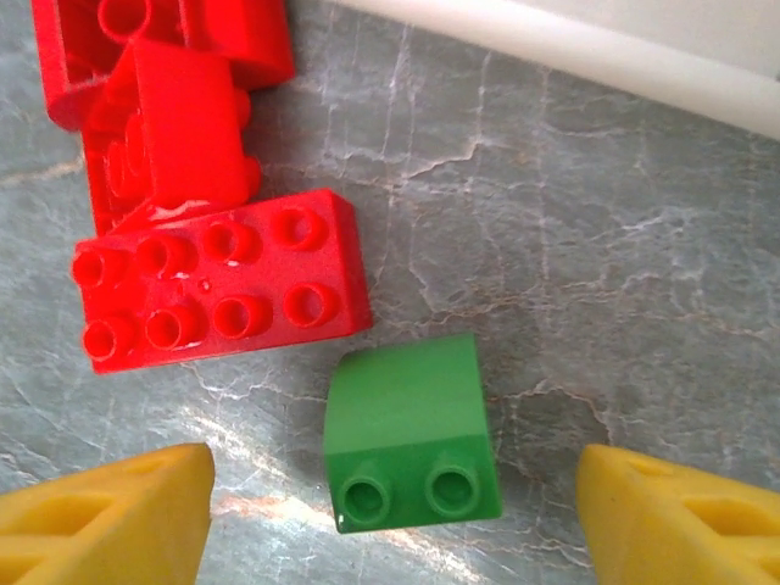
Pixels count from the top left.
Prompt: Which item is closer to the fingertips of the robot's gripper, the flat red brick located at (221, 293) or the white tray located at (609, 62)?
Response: The flat red brick

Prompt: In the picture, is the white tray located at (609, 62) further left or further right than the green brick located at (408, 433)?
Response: Right

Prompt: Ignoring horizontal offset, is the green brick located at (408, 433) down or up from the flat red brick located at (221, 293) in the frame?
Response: Down

